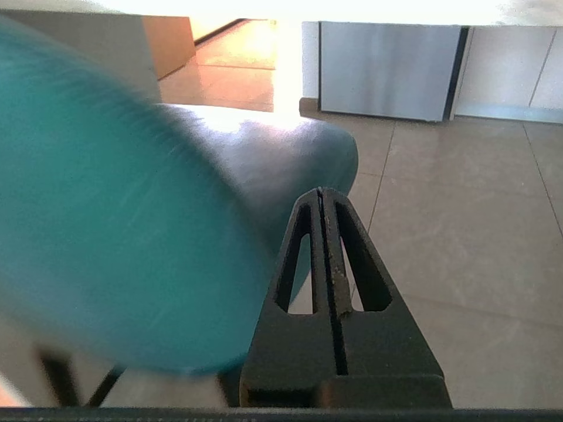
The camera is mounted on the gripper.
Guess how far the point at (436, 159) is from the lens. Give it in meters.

About 1.60 m from the camera.

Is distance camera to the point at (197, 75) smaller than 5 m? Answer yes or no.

Yes.

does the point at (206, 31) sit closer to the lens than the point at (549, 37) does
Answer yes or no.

No.

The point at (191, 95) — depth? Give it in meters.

It's 2.30 m away.

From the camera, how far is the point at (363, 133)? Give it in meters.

About 1.80 m from the camera.

